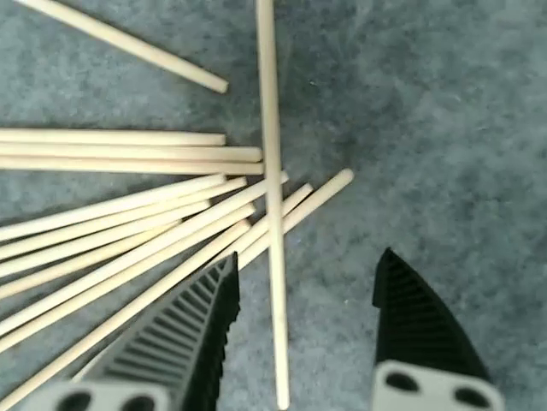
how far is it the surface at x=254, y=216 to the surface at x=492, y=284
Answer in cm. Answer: 10.2 centimetres
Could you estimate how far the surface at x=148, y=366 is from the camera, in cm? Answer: 8.2 centimetres
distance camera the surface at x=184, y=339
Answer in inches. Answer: 3.6 inches
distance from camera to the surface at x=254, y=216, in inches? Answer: 6.4 inches
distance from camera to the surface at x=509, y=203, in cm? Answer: 15.1 centimetres
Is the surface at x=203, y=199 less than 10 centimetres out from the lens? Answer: no
